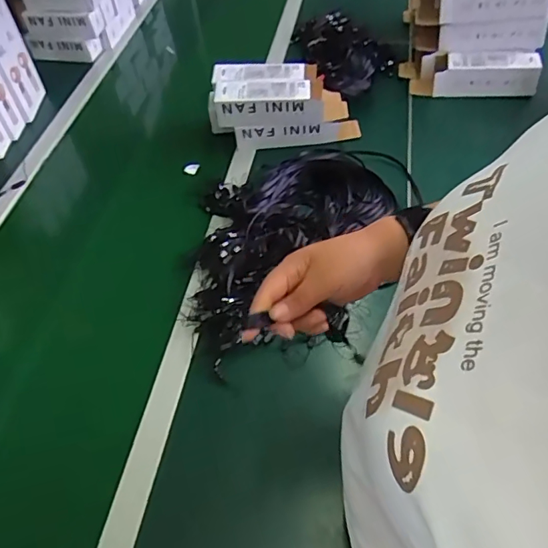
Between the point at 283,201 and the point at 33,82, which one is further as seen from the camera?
the point at 33,82

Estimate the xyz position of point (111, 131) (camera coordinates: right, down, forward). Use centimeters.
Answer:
(-45.3, -39.9, 138.4)

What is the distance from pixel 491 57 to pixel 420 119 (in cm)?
18.2

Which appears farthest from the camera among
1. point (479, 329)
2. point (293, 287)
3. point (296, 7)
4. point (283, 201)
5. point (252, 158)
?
point (296, 7)

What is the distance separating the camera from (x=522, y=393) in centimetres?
20.4

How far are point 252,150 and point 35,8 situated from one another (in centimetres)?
70.4

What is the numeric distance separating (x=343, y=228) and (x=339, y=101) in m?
0.332

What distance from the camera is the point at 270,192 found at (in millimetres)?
854

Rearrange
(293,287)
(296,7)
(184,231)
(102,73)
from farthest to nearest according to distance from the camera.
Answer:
(296,7) → (102,73) → (184,231) → (293,287)

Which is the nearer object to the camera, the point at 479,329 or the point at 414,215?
the point at 479,329

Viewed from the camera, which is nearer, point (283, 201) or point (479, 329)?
point (479, 329)

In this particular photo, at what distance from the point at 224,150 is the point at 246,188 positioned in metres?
0.194

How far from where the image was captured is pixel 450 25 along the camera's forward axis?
1005 millimetres

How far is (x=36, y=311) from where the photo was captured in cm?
123.9

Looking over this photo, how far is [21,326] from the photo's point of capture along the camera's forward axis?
1.223m

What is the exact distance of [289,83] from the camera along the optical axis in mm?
923

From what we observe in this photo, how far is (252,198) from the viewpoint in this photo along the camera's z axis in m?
0.857

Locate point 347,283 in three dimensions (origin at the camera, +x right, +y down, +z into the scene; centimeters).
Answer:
(6.3, 0.8, 42.1)

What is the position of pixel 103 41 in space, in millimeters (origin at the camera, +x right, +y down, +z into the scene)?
(-442, -601, 1282)

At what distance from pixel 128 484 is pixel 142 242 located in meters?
0.562

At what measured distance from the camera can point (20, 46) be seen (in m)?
1.109

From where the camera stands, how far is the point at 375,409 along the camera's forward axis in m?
0.262

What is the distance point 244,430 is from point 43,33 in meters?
1.157
